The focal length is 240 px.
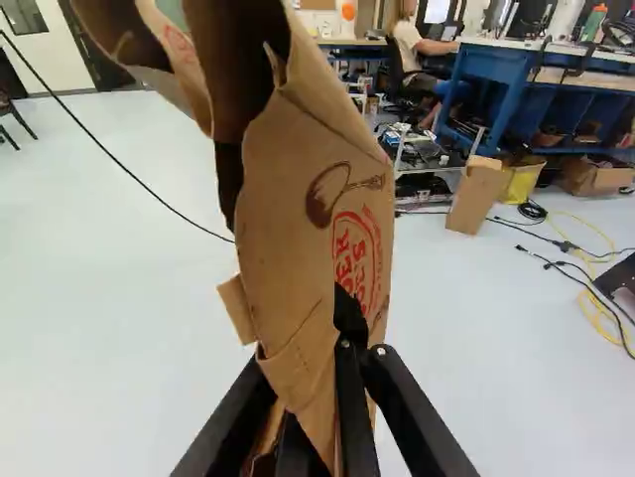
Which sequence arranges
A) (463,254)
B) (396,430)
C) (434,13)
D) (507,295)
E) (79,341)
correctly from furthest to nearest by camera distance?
(434,13), (463,254), (507,295), (79,341), (396,430)

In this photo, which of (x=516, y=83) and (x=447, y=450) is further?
(x=516, y=83)

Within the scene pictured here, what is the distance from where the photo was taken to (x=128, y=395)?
2.787 feet

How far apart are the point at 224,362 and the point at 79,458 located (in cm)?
50.0

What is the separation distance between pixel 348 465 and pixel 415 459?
3.2cm

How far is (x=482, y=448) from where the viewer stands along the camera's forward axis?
0.762 m

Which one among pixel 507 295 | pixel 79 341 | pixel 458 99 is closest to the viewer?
pixel 79 341

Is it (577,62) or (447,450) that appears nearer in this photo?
(447,450)

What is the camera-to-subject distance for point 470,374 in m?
0.939

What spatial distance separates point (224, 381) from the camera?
0.900 metres

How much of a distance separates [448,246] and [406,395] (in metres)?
1.572

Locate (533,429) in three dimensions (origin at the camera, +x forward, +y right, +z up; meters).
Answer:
(0.799, 0.726, -0.639)

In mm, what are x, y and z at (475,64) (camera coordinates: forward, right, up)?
(1600, 1029, 1264)

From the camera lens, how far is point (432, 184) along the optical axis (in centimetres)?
178.0

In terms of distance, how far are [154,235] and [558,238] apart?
2679 mm

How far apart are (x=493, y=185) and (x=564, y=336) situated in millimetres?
844

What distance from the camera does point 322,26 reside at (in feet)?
15.948

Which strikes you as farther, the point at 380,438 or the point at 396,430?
the point at 380,438

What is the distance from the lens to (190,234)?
1.517 metres

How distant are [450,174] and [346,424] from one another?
7.666ft

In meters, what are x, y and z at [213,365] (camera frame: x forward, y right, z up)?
(0.941, -0.451, -0.471)

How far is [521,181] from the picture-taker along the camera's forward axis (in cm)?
177.0

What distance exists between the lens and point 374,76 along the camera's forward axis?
379.3 centimetres
